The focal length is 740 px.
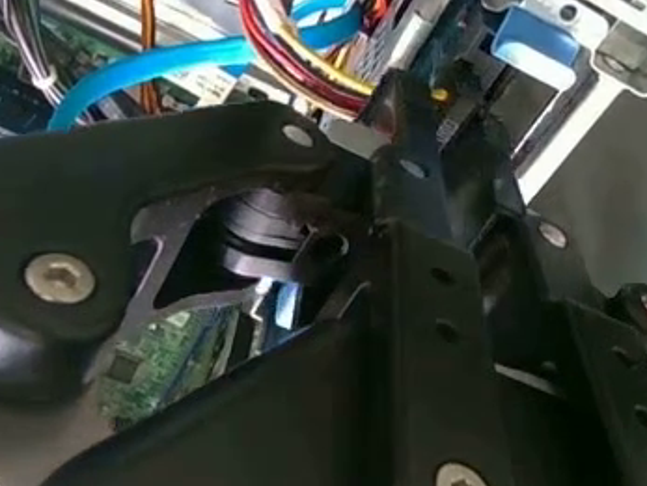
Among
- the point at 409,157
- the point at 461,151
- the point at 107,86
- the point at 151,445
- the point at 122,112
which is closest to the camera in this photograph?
the point at 151,445

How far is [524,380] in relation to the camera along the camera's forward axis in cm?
9.1

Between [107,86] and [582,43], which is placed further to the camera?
[107,86]

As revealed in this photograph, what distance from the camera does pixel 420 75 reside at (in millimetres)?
155

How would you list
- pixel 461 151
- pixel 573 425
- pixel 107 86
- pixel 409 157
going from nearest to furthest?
pixel 573 425 < pixel 409 157 < pixel 461 151 < pixel 107 86

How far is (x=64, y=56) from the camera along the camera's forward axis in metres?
0.253

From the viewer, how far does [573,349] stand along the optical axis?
3.64 inches

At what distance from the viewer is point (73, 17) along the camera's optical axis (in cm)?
31.1

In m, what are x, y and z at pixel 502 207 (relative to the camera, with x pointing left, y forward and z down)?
(-0.032, 0.128, -0.006)

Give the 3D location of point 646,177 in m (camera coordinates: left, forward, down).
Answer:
(-0.101, 0.224, -0.020)

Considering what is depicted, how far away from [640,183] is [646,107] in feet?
0.098

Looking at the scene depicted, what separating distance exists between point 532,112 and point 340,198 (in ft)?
0.203

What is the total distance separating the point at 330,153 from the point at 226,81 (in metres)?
0.165

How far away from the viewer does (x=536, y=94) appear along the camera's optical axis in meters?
0.151

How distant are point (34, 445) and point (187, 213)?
0.036 metres

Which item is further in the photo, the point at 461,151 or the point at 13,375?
the point at 461,151

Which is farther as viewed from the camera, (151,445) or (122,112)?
(122,112)

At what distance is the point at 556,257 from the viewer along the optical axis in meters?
0.117

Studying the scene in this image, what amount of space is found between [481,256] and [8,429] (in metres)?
0.083

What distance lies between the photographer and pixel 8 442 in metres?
0.067

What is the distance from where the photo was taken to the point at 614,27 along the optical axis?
0.467 ft

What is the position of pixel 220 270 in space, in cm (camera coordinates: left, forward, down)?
(1.5, 11.1, 0.4)

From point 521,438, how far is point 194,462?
3.7 cm
